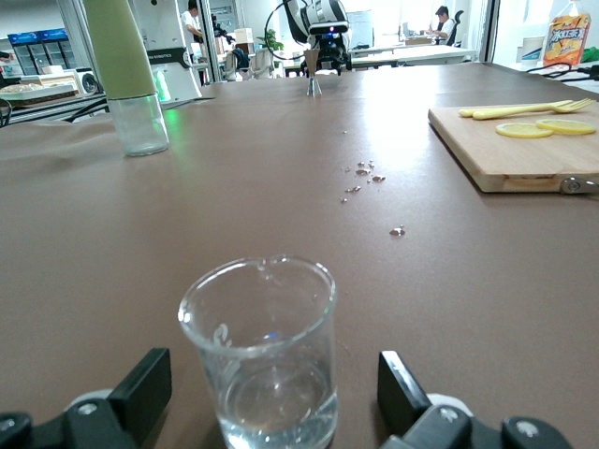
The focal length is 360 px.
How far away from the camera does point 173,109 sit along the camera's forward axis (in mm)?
972

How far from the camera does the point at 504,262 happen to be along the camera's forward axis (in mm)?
222

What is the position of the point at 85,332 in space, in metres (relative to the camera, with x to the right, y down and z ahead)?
(-0.118, 0.058, 0.195)

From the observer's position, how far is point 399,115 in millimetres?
656

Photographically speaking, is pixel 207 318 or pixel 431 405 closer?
pixel 431 405

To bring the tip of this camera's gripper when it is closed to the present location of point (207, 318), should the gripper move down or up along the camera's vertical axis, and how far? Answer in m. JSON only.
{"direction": "up", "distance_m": 0.019}

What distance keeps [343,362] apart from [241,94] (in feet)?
3.699

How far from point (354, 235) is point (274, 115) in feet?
1.801

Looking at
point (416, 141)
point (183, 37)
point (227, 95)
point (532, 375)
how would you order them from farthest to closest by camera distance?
point (227, 95), point (183, 37), point (416, 141), point (532, 375)

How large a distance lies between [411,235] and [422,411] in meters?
0.167

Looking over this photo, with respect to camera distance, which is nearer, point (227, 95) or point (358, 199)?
point (358, 199)

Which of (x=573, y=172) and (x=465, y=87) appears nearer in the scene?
(x=573, y=172)

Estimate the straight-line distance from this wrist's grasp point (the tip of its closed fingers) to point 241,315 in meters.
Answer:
0.027

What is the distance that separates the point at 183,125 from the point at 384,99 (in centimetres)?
44.5

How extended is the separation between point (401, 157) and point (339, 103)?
0.453 m

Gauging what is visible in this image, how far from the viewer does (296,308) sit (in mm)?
185

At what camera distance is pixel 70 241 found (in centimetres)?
29.9

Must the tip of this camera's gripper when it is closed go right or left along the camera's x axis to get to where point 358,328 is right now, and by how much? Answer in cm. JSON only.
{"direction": "right", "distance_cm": 3.9}

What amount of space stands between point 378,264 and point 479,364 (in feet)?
0.290

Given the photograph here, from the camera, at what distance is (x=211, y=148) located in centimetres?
54.8

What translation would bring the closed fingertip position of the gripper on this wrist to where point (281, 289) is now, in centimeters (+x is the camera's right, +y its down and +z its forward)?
(0.0, -2.7, 2.5)

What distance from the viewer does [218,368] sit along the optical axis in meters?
0.136

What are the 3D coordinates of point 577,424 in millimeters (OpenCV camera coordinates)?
(99, 71, 129)

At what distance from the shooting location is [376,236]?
0.265 metres

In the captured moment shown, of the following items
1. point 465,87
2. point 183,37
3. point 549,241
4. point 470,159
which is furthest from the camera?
point 183,37

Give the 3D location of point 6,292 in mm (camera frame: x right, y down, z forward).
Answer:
(-196, 44, 238)

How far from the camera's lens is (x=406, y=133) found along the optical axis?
531 mm
